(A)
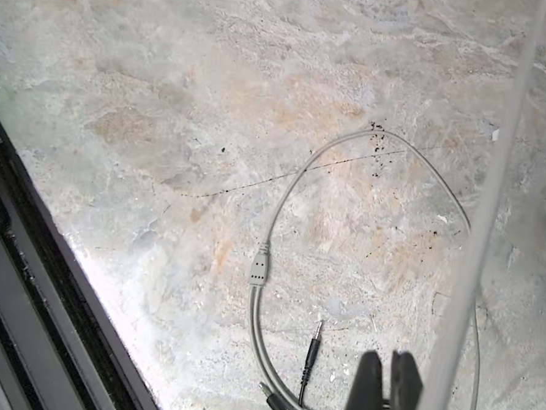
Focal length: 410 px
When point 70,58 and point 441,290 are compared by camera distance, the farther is point 70,58.
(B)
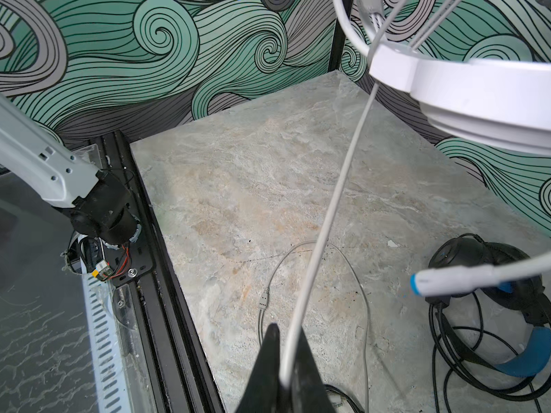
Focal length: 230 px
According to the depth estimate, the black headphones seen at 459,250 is 37.7 centimeters from the camera.
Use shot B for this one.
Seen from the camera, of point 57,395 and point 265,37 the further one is point 265,37.
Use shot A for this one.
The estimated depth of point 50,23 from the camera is 47.7 centimeters.
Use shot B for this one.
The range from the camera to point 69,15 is 45.8 centimeters.
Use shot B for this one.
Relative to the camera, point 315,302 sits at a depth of 42.1 centimeters.
